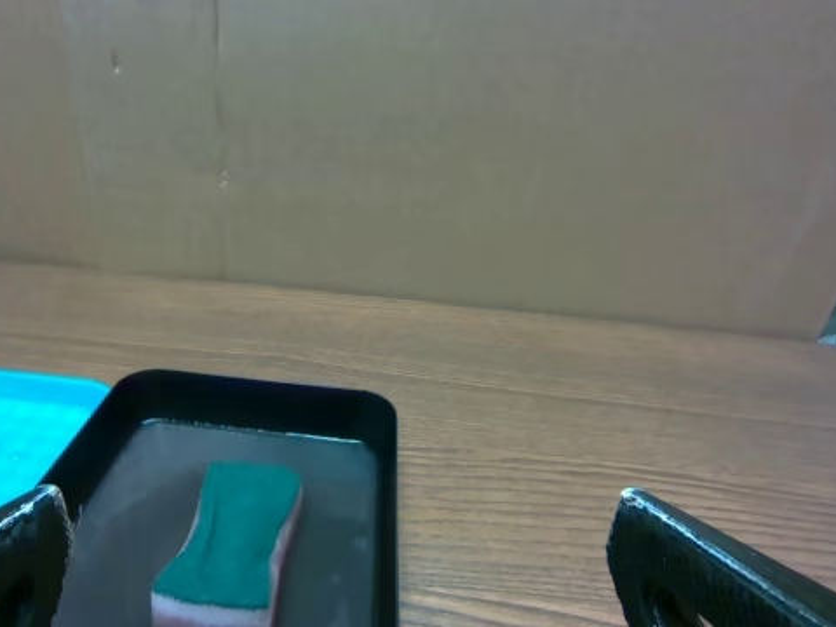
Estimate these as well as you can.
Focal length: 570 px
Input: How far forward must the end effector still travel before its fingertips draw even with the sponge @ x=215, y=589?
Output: 10.5 cm
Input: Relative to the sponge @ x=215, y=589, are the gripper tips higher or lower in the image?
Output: higher
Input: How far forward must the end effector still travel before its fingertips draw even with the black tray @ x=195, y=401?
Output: 25.9 cm
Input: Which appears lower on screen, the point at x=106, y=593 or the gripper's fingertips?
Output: the point at x=106, y=593
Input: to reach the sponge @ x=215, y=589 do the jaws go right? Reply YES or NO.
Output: NO
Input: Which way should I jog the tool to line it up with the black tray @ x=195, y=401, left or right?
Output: left
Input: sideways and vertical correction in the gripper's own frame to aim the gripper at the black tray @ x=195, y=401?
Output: 9.9 cm to the left, 14.9 cm down
